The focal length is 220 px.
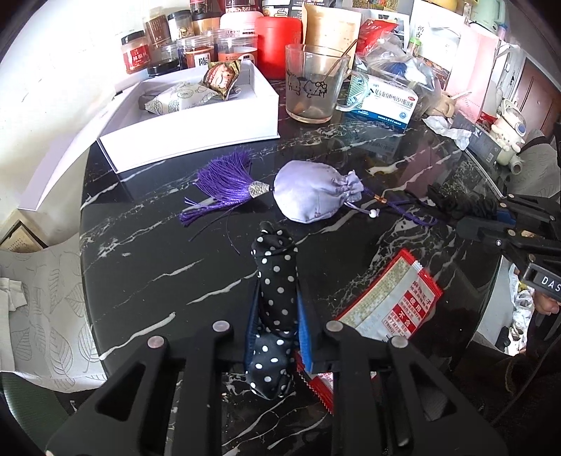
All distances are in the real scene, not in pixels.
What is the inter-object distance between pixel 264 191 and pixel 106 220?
179mm

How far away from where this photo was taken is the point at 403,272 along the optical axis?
0.159 metres

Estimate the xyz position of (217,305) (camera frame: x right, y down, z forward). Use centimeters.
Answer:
(-4.4, 5.8, 14.7)

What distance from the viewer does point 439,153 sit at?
0.288 meters

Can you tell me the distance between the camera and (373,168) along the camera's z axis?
24.0cm

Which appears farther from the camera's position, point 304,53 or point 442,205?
point 304,53

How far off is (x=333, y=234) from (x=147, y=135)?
9.03 inches

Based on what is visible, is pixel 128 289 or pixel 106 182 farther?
pixel 106 182

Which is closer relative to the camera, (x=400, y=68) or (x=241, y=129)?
(x=241, y=129)

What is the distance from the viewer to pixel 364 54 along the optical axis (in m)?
0.348

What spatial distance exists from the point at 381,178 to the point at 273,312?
206mm

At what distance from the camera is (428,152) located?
11.14 inches

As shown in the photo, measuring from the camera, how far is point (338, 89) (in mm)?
245

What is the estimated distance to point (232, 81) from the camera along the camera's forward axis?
0.294 m

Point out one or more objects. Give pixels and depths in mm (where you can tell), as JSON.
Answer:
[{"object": "glass mug", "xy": [312, 84]}, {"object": "purple tassel", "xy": [224, 186], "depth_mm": 206}, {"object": "red canister", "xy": [277, 39]}, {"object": "white open box", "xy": [189, 116], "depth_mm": 200}, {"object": "medicine box", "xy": [382, 102], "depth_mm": 290}, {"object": "chair cushion", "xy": [42, 305]}]

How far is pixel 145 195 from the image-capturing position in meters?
0.202

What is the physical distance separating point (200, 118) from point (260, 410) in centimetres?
27.4

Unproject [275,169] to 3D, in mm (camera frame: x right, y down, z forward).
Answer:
(-3, -62, 227)
